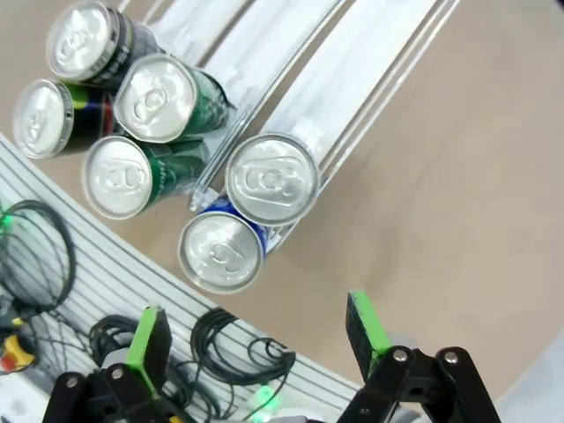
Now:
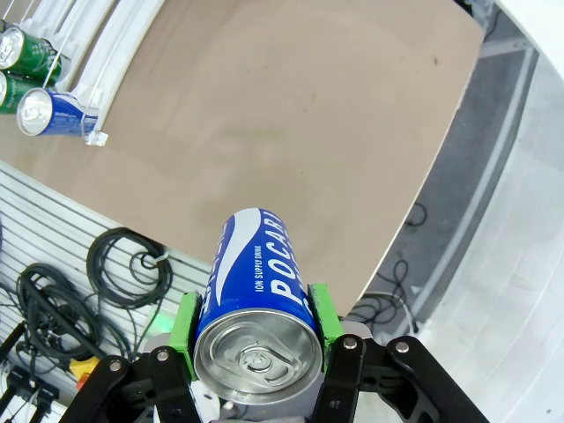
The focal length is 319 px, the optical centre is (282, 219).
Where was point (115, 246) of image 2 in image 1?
[236, 324]
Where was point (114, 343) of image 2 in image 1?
[202, 407]
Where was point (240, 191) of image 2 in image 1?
[430, 326]
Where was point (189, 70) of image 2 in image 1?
[418, 176]
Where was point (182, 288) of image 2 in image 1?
[302, 374]
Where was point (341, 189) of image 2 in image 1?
[514, 327]
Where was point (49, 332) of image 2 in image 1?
hidden
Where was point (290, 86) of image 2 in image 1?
[512, 219]
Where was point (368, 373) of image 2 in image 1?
on the gripper
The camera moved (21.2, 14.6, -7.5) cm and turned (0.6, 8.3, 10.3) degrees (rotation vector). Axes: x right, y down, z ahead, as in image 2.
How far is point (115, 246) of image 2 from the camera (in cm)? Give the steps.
Match in image 1: (236, 324)
Lens distortion: too large to triangulate
Depth ≈ 56.7 cm
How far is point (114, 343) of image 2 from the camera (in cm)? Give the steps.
Match in image 1: (202, 407)
Lens distortion: too large to triangulate
Depth ≈ 61.9 cm
